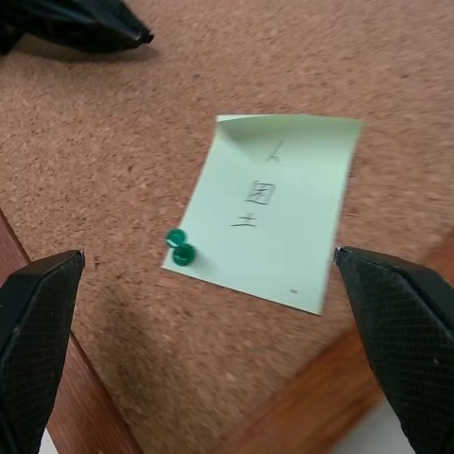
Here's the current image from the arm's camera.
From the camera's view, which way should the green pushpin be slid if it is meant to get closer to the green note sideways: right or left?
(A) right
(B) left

(A)

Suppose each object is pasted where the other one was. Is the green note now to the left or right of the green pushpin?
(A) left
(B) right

(A)

